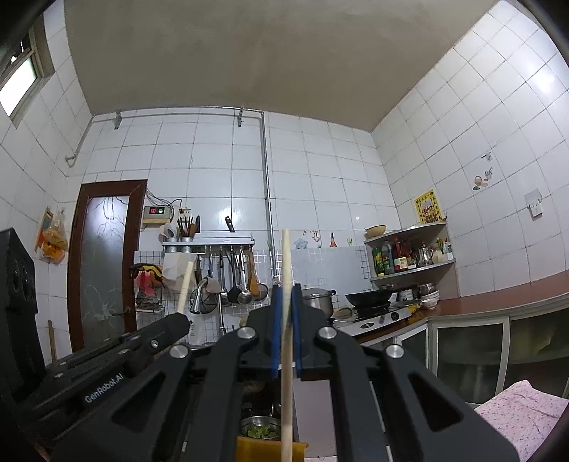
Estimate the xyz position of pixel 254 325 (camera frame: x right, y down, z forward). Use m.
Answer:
(-0.013, 0.039, 0.086)

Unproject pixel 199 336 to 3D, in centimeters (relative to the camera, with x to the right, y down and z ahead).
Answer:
(-50.9, 61.2, 112.6)

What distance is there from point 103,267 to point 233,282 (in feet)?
3.08

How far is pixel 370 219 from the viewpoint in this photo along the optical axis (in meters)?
1.84

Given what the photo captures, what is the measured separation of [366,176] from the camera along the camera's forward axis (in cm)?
200.3

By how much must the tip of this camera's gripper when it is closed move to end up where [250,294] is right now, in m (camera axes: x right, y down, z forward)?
(-0.201, 0.310, 1.084)

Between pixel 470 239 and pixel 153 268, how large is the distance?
2125mm

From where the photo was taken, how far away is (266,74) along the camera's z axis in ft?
4.70

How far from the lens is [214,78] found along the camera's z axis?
1380 millimetres

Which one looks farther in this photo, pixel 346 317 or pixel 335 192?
pixel 335 192

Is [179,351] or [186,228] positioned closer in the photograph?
[179,351]

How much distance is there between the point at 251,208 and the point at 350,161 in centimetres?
112.1

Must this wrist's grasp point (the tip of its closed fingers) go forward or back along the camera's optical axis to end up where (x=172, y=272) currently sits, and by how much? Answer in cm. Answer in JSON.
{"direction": "forward", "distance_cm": 94.6}

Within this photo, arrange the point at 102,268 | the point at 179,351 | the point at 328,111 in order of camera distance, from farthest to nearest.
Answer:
the point at 328,111, the point at 102,268, the point at 179,351

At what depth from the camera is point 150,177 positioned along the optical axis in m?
1.35

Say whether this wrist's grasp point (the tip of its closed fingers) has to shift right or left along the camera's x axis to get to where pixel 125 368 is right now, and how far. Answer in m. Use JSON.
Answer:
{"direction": "left", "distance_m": 0.073}

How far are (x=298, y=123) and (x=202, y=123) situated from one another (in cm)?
91.8

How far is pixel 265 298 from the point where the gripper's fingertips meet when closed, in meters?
1.29

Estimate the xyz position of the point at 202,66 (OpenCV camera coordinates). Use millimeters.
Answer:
(-637, -1292, 1241)

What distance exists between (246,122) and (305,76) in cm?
66.5

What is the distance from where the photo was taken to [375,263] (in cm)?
167.6

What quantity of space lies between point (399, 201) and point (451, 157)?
73.3cm

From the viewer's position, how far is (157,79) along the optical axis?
3.998 ft

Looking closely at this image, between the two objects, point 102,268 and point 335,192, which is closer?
point 102,268

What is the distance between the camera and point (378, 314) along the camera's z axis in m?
1.10

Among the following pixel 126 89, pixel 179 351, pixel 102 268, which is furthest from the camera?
pixel 126 89

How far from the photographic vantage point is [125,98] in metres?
1.26
